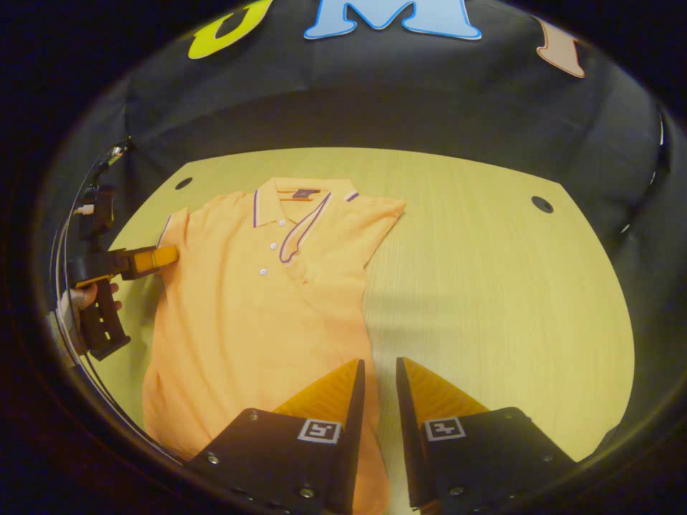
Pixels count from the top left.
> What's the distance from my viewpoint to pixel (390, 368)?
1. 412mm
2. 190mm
2
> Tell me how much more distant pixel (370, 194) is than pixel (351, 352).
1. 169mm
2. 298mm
1
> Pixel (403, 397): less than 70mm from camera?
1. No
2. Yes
1
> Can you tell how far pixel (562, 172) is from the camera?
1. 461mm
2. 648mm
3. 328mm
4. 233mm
3
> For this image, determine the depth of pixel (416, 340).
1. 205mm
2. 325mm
1
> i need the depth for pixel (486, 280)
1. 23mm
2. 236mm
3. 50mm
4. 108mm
2
